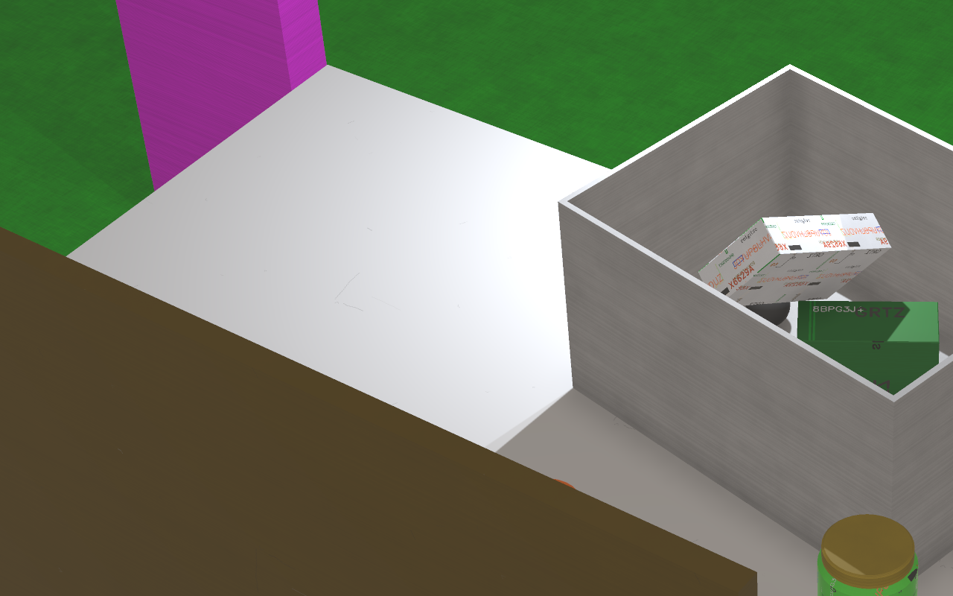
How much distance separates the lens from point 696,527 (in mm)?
2228

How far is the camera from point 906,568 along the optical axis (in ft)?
6.466

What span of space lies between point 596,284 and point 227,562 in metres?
0.578

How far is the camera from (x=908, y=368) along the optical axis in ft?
7.526

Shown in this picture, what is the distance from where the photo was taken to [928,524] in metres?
2.131

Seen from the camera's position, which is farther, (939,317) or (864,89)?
(864,89)

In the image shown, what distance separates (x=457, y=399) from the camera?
2.393 metres

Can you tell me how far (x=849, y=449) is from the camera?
208.3 centimetres

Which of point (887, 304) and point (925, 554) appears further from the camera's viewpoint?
point (887, 304)

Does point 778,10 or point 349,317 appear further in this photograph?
point 778,10

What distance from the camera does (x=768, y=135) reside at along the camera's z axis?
7.924 ft

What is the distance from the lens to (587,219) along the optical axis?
2.231 metres

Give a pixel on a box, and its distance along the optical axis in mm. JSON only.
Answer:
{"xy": [874, 337], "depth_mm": 2283}

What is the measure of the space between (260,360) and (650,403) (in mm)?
712

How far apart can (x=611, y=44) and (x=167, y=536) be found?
2.444 m

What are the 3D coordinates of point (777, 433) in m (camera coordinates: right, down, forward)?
(0.259, 0.117, 2.156)

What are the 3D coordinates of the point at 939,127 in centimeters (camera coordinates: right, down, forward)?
(72.0, -26.5, 390.8)

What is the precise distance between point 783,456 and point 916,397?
17.6cm
